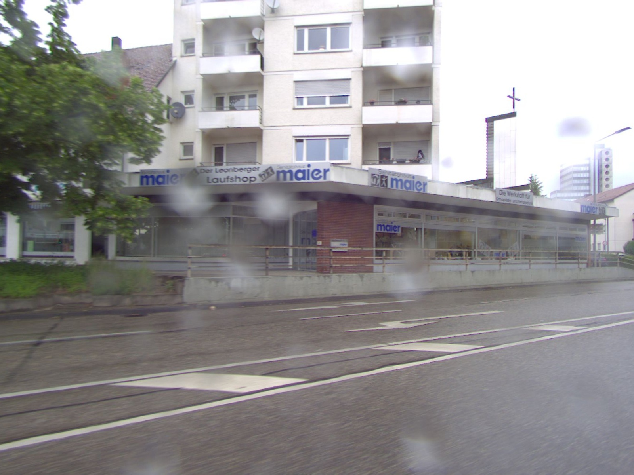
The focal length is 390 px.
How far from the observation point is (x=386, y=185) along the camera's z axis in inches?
578

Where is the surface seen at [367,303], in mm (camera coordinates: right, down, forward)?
(1764, 2202, 13706)

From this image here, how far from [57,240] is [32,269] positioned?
13319 mm

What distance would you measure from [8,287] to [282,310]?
22.7ft

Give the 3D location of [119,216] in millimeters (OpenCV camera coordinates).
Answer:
(-5320, -539, 10329)

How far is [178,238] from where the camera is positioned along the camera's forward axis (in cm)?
1639

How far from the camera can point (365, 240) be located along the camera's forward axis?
1603cm

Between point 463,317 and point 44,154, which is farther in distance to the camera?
point 44,154

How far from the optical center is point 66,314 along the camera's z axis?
880 cm

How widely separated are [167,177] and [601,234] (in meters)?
62.4

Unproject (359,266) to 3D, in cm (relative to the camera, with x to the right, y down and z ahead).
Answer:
(171, 115, 1589)

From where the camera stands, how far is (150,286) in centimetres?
1080

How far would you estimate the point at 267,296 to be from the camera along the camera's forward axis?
11634mm

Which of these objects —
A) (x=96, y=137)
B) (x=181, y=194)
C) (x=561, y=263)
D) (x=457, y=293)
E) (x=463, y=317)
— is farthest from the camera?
(x=561, y=263)

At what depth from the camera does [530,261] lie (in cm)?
2273

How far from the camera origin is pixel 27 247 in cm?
1894

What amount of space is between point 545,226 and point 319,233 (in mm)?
15836

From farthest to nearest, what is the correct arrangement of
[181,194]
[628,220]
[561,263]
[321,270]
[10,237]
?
[628,220] > [561,263] > [10,237] > [181,194] > [321,270]

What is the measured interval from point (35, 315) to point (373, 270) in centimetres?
1000

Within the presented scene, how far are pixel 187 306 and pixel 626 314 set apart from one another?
10.3 metres

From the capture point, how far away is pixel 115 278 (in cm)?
1062

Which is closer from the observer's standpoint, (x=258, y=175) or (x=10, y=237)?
(x=258, y=175)

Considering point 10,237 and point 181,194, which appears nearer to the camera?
point 181,194
